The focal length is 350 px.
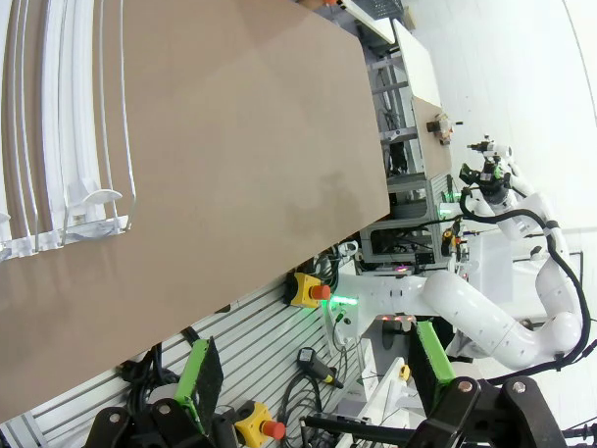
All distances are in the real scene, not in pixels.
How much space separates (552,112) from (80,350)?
4.639 meters

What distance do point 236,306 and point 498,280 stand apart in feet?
8.941

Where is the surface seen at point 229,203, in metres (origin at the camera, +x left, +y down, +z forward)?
(0.107, -0.032, 0.543)

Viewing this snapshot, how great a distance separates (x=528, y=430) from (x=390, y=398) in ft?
3.920

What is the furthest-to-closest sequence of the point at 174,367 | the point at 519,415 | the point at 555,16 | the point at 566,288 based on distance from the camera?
1. the point at 555,16
2. the point at 566,288
3. the point at 174,367
4. the point at 519,415

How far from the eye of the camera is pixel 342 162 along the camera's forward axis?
34.75 inches

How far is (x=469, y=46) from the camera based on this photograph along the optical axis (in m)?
3.727

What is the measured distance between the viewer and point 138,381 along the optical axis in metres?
0.491

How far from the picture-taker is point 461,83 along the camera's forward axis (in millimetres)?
3889

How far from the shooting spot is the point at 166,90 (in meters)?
0.449

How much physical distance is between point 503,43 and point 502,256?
2755 mm

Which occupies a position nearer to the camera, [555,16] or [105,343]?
[105,343]

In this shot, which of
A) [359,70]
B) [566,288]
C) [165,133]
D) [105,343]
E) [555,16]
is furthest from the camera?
[555,16]

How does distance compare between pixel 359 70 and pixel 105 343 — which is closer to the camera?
pixel 105 343

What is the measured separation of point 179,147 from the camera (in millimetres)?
467

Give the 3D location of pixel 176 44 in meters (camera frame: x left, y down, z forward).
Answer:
(0.182, -0.269, 0.464)

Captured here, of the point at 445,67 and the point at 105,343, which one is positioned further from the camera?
the point at 445,67

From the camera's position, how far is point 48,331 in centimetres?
29.3

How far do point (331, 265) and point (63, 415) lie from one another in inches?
32.11

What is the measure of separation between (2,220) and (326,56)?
82.5cm

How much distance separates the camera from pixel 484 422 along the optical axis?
0.089 metres

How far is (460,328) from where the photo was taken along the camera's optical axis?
0.797 metres

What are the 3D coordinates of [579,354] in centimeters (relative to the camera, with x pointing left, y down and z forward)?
(-64.8, 29.3, 59.2)
